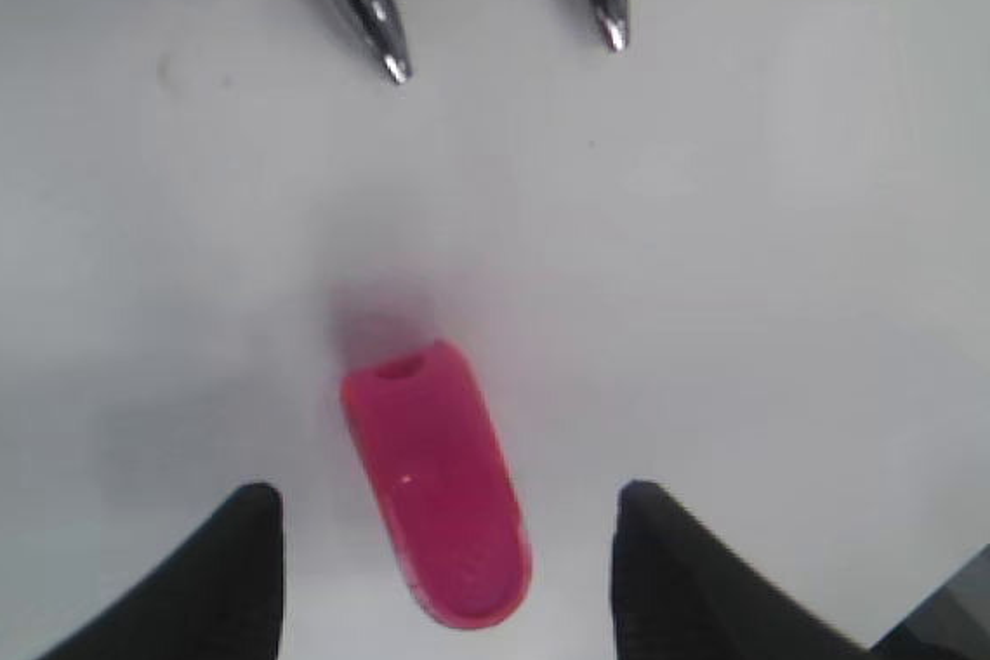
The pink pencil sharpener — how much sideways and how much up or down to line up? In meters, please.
0.002 m left; 0.011 m up
